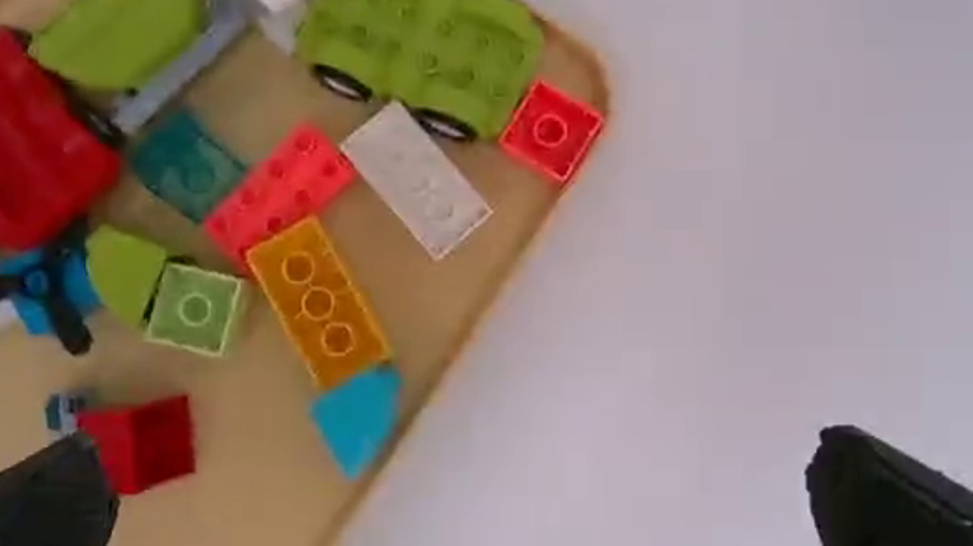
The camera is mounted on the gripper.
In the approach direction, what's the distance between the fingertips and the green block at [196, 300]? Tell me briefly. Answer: Looks like 17.5 centimetres.
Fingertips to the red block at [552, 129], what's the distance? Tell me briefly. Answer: 22.3 centimetres, roughly.
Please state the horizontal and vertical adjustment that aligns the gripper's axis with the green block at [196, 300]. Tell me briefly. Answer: Go 10.6 centimetres to the left and 9.0 centimetres down.
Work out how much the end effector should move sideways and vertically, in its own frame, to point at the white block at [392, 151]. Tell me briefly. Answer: You'd move 2.9 centimetres to the left and 4.3 centimetres down.
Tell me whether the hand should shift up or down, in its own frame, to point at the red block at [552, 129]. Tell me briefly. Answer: Shift down.
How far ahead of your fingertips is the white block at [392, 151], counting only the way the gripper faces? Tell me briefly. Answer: 21.8 centimetres ahead.
